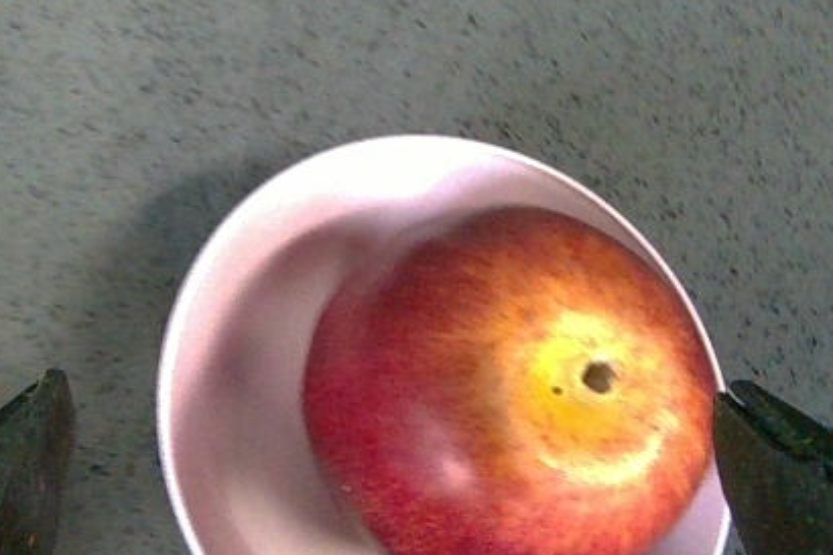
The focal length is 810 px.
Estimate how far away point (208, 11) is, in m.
0.242
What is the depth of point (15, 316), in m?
0.196
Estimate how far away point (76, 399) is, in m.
0.190
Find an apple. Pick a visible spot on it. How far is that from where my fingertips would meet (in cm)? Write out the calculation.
Where the fingertips would meet: at (382, 406), depth ~ 10.2 cm
Apple: at (508, 377), depth ~ 13.5 cm
Ahead = object depth - fingertip depth = 13.5 - 10.2 = 3.3 cm
Right of the fingertips ~ 2.4 cm
Down from the fingertips ~ 0.2 cm
Total distance = sqrt(ahead**2 + right**2 + down**2) = sqrt(3.3**2 + 2.4**2 + 0.2**2) = 4.1 cm
